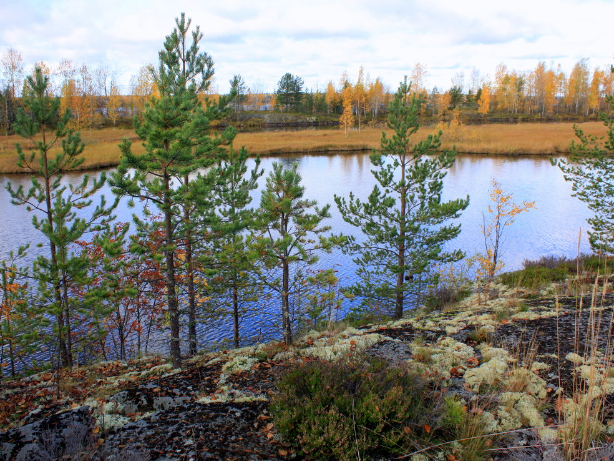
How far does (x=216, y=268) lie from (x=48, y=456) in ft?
20.5

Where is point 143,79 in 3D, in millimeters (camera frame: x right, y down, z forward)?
(-31027, -28536, 79168)

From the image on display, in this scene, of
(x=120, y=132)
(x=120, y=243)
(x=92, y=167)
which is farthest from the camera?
(x=120, y=132)

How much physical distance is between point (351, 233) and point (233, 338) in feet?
32.1

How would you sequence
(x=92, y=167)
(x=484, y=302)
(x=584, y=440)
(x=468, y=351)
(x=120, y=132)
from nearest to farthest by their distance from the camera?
1. (x=584, y=440)
2. (x=468, y=351)
3. (x=484, y=302)
4. (x=92, y=167)
5. (x=120, y=132)

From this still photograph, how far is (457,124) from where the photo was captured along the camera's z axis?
197ft

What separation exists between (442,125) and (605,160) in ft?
155

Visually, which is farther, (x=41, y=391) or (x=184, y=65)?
(x=184, y=65)

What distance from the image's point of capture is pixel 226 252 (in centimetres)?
1003

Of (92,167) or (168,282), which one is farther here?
(92,167)

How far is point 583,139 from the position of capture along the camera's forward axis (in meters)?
14.9

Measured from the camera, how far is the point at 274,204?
30.3ft

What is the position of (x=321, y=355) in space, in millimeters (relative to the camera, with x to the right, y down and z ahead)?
(221, 1886, 6349)

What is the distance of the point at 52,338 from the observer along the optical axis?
11.4 m

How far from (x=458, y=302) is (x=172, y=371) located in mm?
8293

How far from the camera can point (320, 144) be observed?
2305 inches

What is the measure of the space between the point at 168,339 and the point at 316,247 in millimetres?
7115

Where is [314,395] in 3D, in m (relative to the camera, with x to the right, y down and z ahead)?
(0.08, 1.69, 4.32)

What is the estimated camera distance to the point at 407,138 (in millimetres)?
13179

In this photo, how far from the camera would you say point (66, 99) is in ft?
224

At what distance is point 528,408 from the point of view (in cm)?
438

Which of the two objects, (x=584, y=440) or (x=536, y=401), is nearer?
(x=584, y=440)

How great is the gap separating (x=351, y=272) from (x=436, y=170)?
5.98 m
